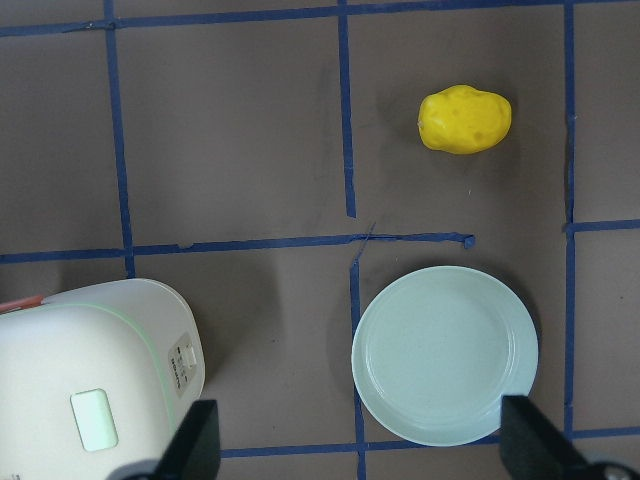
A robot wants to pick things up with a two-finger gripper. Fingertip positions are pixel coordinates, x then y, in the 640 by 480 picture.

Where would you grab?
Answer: [[449, 163], [473, 80]]

